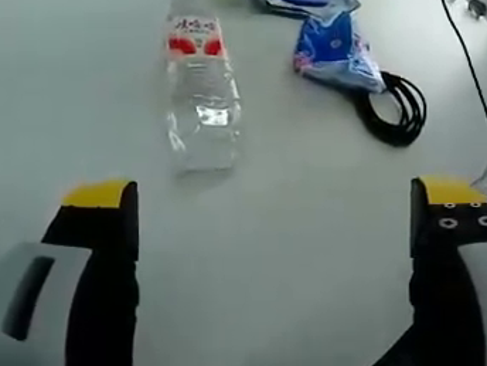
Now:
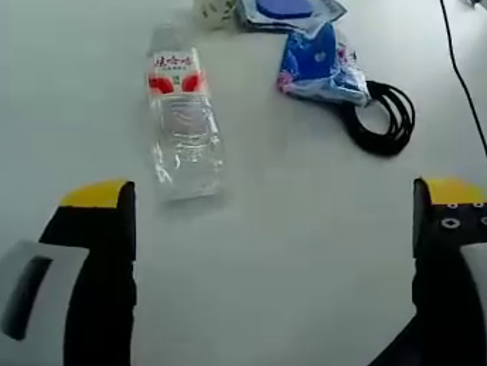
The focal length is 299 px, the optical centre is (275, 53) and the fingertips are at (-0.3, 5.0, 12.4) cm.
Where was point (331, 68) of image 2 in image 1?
[348, 54]
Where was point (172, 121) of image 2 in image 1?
[192, 83]
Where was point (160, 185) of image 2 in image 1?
[174, 152]
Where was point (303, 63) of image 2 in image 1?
[319, 47]
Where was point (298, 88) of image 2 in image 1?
[314, 70]
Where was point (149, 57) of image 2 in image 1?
[169, 21]
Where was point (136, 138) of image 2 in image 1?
[148, 104]
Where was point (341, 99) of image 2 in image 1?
[356, 85]
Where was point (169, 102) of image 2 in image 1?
[190, 64]
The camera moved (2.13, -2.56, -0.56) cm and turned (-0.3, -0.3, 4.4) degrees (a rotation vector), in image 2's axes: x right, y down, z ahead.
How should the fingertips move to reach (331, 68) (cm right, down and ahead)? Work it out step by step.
Same point in image 1: (348, 54)
Lens distortion: small
With the camera's turn undone = (348, 54) rotated by (0.3, 0.3, -4.4) degrees = (349, 47)
Disparity in y = 47 - 68 = -21 px
Pixels from centre = 47 - 53 = -6 px
Depth = (focal length * move down - pixels from centre * move ahead) / disparity = (299 * (-2.56) - (-6) * (-0.56)) / (-21) = (-765.44 - 3.36) / (-21) = -768.8 / (-21) = 36.6 cm
Right of the camera: about 7.0 cm
Down from the camera: about 1.9 cm
From the fingertips = (right, down, depth) - fingertips = (7.0, 1.9, 36.6) - (-0.3, 5.0, 12.4) = (7.3, -3.1, 24.2) cm
Between the fingers? no
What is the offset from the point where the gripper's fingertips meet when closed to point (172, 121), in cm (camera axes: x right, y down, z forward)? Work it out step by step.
Same point in image 1: (192, 83)
Lens distortion: too large to triangulate
Depth: about 20.5 cm
Right of the camera: about -7.5 cm
Down from the camera: about 5.0 cm
From the fingertips = (right, down, depth) - fingertips = (-7.5, 5.0, 20.5) - (-0.3, 5.0, 12.4) = (-7.2, 0.0, 8.1) cm
Between the fingers? no
